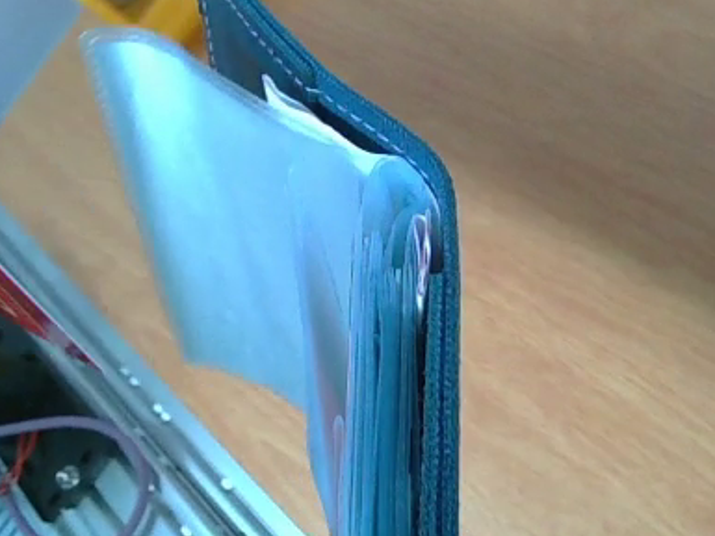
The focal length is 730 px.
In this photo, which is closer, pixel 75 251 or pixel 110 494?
pixel 110 494

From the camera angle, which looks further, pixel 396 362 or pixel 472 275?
pixel 472 275

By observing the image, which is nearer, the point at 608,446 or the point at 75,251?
the point at 608,446

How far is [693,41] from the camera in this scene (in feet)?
1.296

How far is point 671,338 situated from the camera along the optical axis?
0.346 meters

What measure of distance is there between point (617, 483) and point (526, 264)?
0.124 meters

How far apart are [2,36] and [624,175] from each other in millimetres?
595

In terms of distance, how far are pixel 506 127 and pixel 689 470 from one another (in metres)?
0.215

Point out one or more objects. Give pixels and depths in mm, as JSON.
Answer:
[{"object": "small navy-blue stitched folding wallet", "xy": [439, 399], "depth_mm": 70}]

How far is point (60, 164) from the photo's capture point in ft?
1.996

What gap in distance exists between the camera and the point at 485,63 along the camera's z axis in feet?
1.484

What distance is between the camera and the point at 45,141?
627 millimetres

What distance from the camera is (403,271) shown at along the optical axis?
7.7 cm

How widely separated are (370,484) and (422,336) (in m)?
0.016

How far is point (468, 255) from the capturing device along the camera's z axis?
412mm

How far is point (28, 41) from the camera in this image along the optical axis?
725 millimetres

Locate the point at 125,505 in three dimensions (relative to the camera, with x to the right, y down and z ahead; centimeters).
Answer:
(-14.7, 15.1, 45.8)

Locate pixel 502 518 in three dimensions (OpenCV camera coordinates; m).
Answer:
(0.072, 0.124, 0.351)
